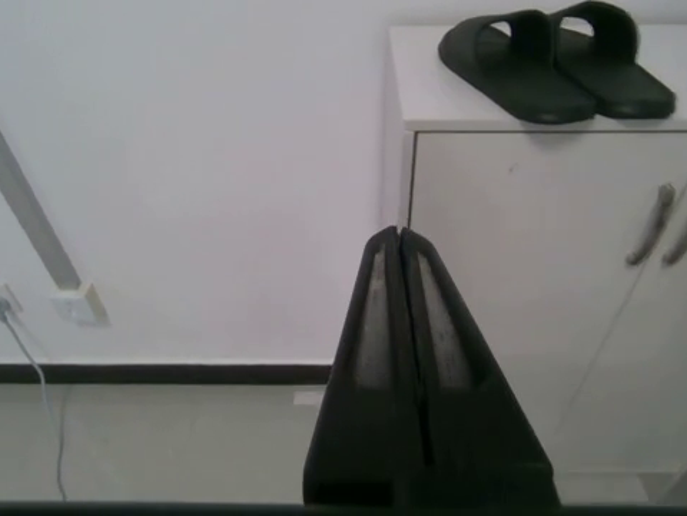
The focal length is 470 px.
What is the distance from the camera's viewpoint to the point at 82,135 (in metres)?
0.613

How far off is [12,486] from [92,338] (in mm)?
275

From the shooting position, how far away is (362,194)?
658 mm

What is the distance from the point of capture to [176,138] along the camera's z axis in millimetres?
614

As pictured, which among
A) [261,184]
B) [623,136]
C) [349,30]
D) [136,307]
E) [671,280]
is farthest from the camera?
[136,307]

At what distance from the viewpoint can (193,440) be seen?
33.95 inches

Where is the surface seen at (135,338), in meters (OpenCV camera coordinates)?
(-0.377, 0.146, 0.859)

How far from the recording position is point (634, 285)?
0.439 m

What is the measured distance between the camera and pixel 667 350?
50.3 centimetres

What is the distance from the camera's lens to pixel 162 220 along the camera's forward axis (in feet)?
2.275

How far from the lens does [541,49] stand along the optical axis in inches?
15.02

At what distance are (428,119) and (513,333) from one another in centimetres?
26.1

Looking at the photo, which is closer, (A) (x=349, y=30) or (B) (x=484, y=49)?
(B) (x=484, y=49)

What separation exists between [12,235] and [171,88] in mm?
361

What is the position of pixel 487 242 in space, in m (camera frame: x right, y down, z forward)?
(0.123, -0.013, 0.400)

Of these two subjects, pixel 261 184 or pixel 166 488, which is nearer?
pixel 261 184

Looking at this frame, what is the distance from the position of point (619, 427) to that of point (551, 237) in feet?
1.260

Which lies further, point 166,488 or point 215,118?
point 166,488

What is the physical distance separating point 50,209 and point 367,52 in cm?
49.8

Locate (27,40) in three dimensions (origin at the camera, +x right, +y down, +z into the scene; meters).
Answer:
(-0.357, -0.245, 0.543)

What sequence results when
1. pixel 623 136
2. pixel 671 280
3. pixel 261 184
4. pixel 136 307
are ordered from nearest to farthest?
pixel 623 136
pixel 671 280
pixel 261 184
pixel 136 307

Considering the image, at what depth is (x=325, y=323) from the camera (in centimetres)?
83.2

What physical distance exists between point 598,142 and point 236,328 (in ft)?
2.170
